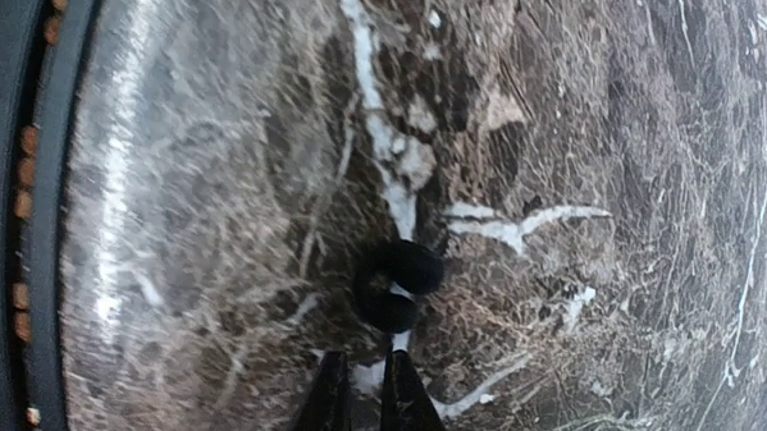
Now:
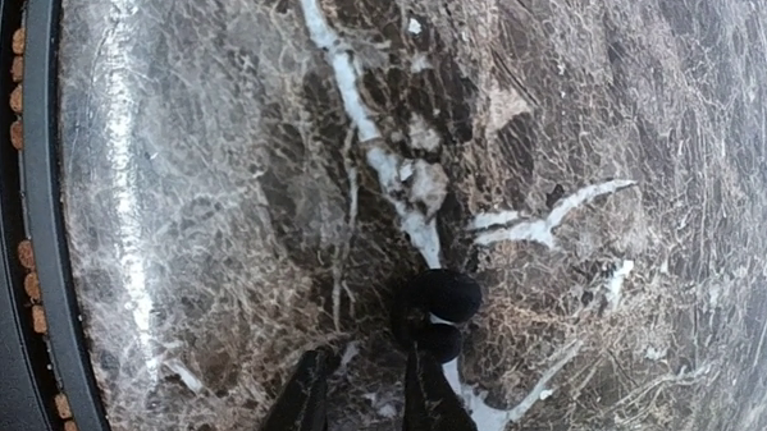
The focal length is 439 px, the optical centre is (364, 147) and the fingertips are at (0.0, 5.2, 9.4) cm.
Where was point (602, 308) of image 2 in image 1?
[557, 328]
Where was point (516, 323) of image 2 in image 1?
[471, 317]
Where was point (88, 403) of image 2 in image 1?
[46, 297]
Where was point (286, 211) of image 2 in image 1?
[281, 153]
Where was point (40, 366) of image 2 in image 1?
[10, 250]
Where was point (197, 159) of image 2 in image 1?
[213, 86]
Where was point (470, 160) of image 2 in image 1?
[459, 150]
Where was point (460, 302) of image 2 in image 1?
[423, 275]
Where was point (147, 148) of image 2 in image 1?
[170, 67]
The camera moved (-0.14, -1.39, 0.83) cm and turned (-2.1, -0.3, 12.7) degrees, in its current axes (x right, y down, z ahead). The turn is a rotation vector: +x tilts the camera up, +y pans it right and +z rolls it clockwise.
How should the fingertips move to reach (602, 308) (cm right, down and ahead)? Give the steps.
Match in image 1: (557, 328)
Lens distortion: too large to triangulate
Depth ~ 13.3 cm
Right of the camera ~ 8.5 cm
Down from the camera ~ 5.7 cm
Offset = (right, down, depth) - fingertips = (8.5, 5.7, 13.3) - (0.0, 5.2, 9.4) = (8.5, 0.5, 3.9) cm
If I closed now, would that point be between the fingertips? no
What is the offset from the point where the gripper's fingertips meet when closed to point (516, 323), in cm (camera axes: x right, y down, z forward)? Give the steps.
Match in image 1: (471, 317)
Lens distortion: too large to triangulate
Depth ~ 12.3 cm
Right of the camera ~ 4.7 cm
Down from the camera ~ 5.5 cm
Offset = (right, down, depth) - fingertips = (4.7, 5.5, 12.3) - (0.0, 5.2, 9.4) = (4.7, 0.3, 2.9) cm
If I closed now, would that point be between the fingertips? no
